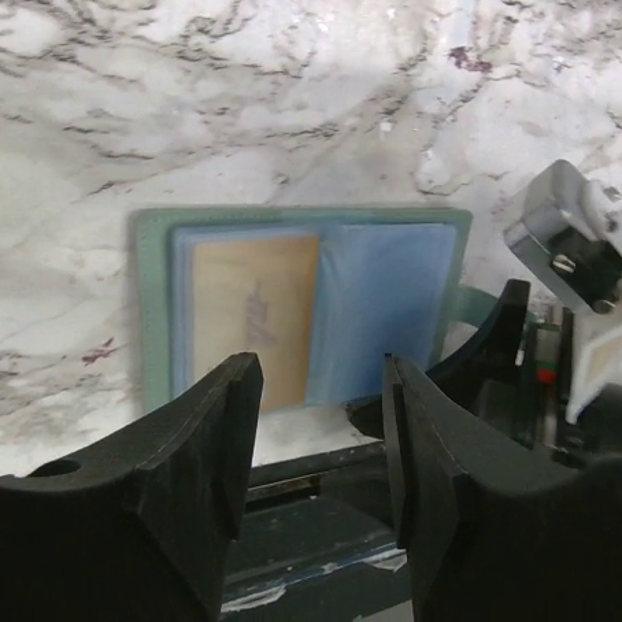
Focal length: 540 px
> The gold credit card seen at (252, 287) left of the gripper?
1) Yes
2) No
1
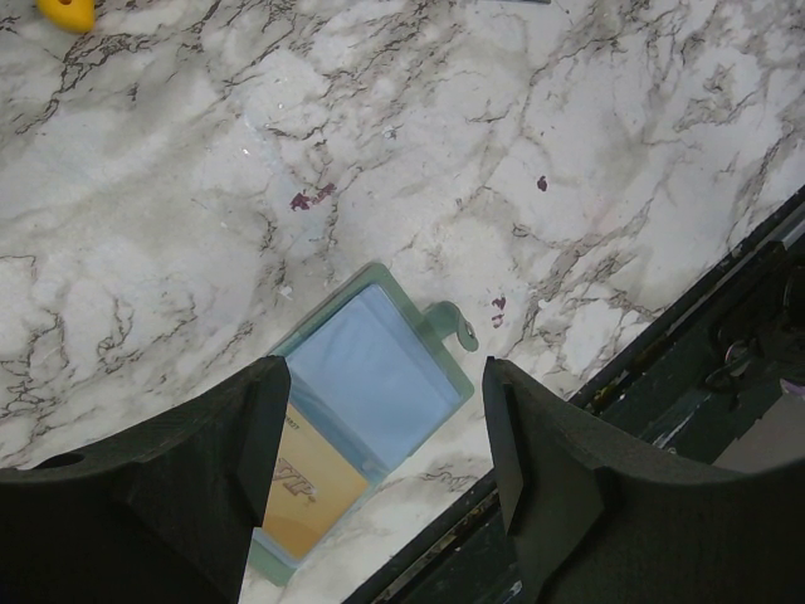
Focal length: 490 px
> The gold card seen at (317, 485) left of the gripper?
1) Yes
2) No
1
